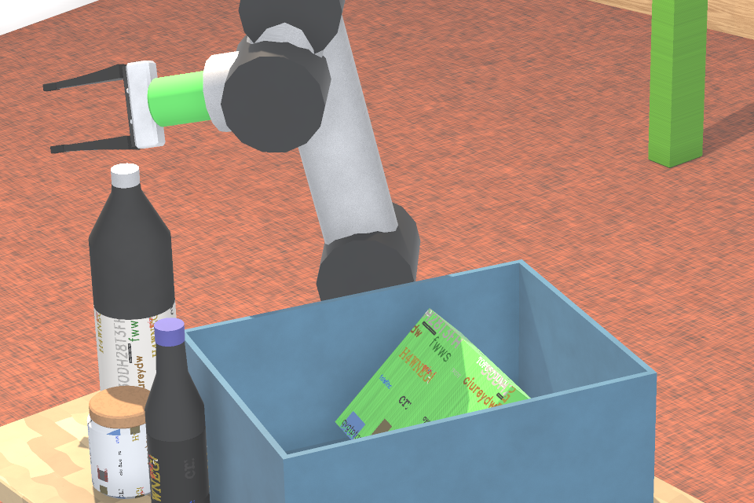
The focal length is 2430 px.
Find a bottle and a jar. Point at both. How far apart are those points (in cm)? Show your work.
Bottle: pixel (175, 424), depth ≈ 242.5 cm
Jar: pixel (118, 442), depth ≈ 252.5 cm
Gap across the image ≈ 7.2 cm
Depth gap = 252.5 - 242.5 = 10.0 cm
Straight-line distance = √(gap across the image² + depth gap²) = √(7.2² + 10.0²) = 12.3 cm
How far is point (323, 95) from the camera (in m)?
2.555
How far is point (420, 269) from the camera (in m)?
4.600
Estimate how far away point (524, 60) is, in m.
5.622
